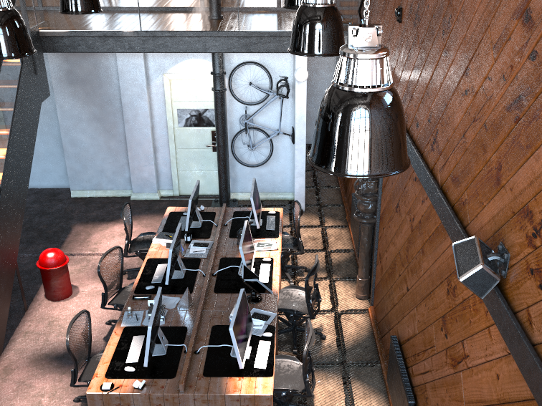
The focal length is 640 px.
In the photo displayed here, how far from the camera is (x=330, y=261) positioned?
958 cm

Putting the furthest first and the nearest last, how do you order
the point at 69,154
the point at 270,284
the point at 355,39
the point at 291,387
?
the point at 69,154 > the point at 270,284 > the point at 291,387 > the point at 355,39

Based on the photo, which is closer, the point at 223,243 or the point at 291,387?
the point at 291,387

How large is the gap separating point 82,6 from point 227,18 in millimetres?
2725

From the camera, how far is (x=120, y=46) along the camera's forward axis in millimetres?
9337

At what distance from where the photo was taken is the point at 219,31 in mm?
9120

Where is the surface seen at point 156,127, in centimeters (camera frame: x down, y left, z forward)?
(-132, 200, 1132)

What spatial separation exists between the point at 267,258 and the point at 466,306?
4146 millimetres

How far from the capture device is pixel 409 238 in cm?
605

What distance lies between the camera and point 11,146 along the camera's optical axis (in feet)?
26.6

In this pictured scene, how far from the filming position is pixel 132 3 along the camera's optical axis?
29.5 feet

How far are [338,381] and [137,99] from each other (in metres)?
6.18

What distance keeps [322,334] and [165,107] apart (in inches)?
209

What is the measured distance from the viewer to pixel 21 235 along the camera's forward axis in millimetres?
10465

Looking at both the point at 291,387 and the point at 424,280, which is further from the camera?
the point at 291,387

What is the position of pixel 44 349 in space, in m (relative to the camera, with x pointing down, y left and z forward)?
(1.77, 2.73, 7.73)

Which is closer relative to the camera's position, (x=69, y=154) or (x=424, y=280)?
(x=424, y=280)

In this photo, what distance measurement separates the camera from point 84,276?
9.28 metres

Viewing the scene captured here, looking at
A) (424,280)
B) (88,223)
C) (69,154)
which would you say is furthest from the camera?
(69,154)

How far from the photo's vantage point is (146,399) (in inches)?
234

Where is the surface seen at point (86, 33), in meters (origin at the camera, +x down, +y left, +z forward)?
(-2.38, 2.58, 9.15)

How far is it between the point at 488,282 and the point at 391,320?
11.9 ft

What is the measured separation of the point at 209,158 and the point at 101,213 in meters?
2.12
